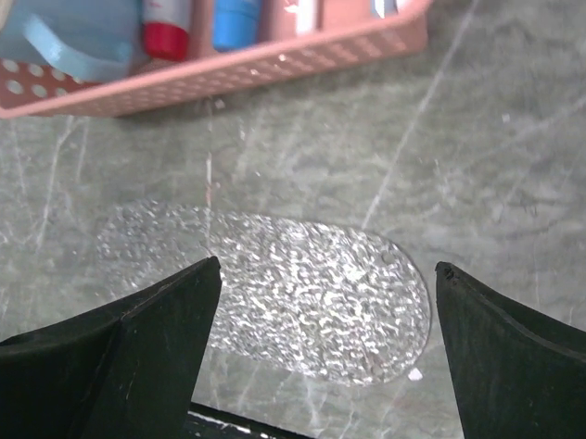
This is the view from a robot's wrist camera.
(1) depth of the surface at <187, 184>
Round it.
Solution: Approximately 33 cm
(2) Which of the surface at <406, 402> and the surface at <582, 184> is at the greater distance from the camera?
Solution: The surface at <406, 402>
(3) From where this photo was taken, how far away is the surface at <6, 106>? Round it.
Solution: Approximately 29 cm
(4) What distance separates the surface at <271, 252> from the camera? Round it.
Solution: Approximately 31 cm
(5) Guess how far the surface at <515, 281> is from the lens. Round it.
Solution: Approximately 24 cm
